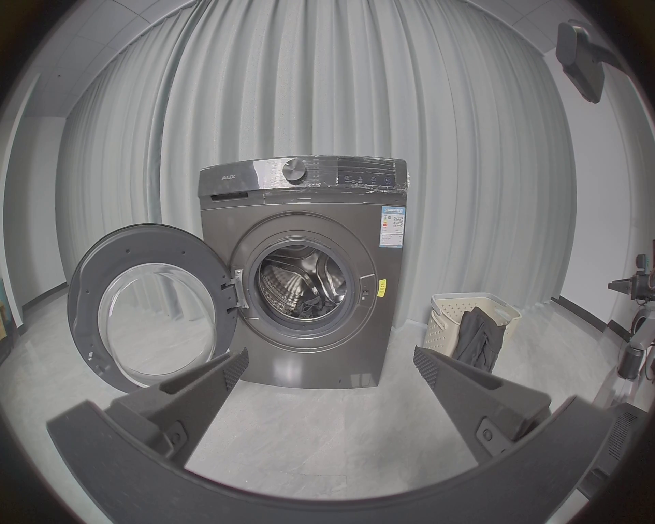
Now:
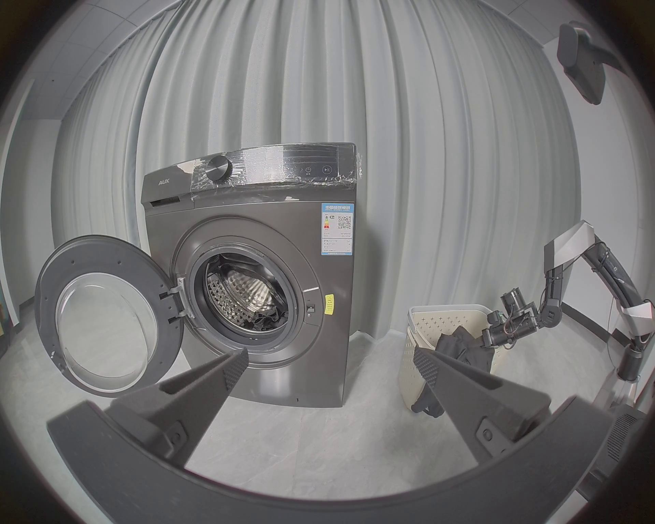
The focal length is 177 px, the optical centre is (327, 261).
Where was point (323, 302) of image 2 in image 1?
[376, 287]
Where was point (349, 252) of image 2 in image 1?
[400, 245]
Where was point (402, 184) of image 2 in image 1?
[421, 189]
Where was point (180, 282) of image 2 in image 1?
[238, 274]
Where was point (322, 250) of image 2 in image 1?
[380, 243]
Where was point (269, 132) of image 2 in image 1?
[302, 137]
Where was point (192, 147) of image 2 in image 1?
[224, 147]
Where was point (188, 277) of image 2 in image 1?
[248, 269]
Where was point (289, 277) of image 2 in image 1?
[349, 265]
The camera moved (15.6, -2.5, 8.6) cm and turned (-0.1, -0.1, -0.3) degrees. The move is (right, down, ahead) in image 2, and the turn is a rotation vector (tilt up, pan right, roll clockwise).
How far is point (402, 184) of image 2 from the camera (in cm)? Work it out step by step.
Match in image 1: (421, 189)
Lens distortion: too large to triangulate
Depth by eye ≈ 74.6 cm
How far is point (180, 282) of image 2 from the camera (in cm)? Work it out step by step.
Match in image 1: (238, 274)
Lens distortion: too large to triangulate
Depth by eye ≈ 42.6 cm
